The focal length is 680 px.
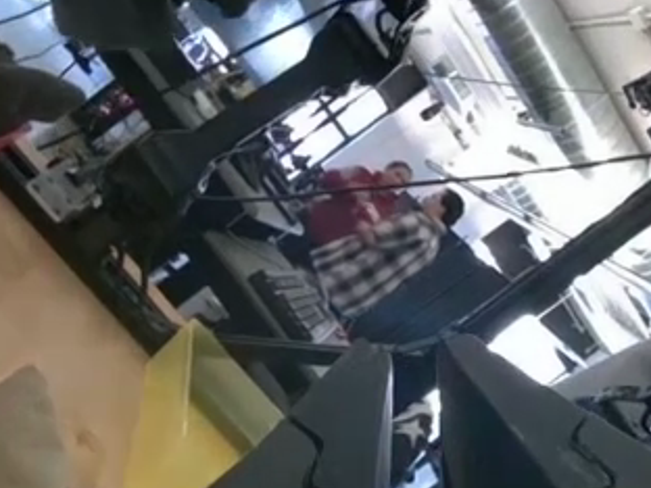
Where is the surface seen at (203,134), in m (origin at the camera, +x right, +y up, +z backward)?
(-0.130, 0.117, -0.723)

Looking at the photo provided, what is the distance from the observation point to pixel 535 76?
15.476 ft

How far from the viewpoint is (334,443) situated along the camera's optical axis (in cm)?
6.9

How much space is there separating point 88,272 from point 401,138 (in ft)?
14.312

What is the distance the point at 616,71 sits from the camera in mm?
4503

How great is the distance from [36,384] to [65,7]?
265 mm

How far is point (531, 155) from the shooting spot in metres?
5.013

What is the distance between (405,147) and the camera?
4.914 metres

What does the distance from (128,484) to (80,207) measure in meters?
0.325

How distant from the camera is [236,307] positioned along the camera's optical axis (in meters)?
1.094

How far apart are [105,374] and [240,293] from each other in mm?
470

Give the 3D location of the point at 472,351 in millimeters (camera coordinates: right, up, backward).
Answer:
(21, -15, -96)

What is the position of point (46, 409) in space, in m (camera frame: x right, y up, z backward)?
(-0.158, -0.094, -0.389)

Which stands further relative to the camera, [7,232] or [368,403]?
[7,232]

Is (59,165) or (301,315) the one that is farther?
(301,315)

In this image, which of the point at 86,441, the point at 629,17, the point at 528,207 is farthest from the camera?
the point at 528,207

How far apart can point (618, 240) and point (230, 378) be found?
0.479 metres

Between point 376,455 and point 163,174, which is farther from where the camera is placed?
point 163,174

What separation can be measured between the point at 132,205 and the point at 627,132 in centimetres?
460.7

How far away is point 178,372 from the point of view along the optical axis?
0.668m

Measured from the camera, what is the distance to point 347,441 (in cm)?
7.0

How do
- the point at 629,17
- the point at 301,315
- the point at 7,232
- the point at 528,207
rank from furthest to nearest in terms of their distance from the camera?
the point at 528,207 → the point at 629,17 → the point at 301,315 → the point at 7,232

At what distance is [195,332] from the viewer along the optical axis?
74.2cm
